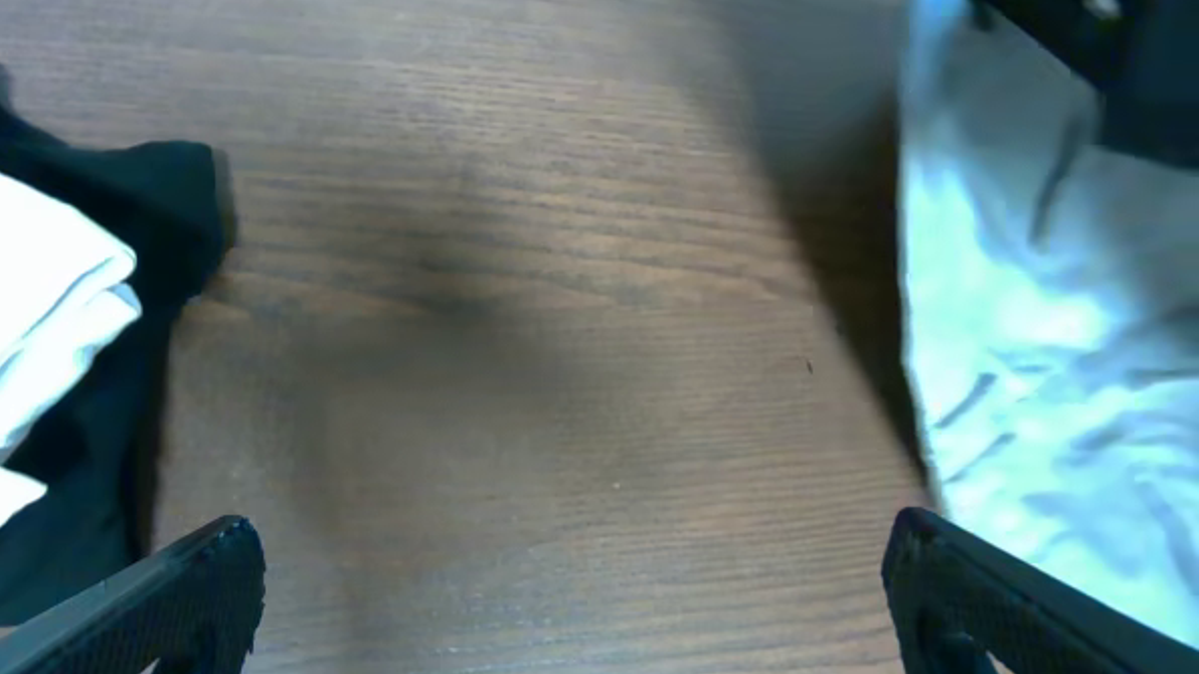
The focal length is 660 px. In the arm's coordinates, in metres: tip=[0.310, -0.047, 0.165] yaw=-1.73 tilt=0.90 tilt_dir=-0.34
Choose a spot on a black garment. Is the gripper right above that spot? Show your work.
Black garment: pixel (141, 190)
Spot straight below the gripper: (454, 582)
Error right in the picture ≈ -0.131 m
Error up in the picture ≈ 0.132 m
Picture right, in the arm's axes = (cos(yaw), sin(yaw)) = (cos(-1.73), sin(-1.73)) = (-0.159, -0.987)
Picture up, in the arm's axes = (-sin(yaw), cos(yaw)) = (0.987, -0.159)
Move = error right × picture right + error up × picture up = -0.131 × (-0.159, -0.987) + 0.132 × (0.987, -0.159) = (0.151, 0.108) m
Target = tip + move = (0.310, -0.047) + (0.151, 0.108) = (0.461, 0.061) m
Length of the move = √(0.151² + 0.108²) = 0.186 m
Lined up (within 0.02 m)? 0.186 ≥ 0.02, so no
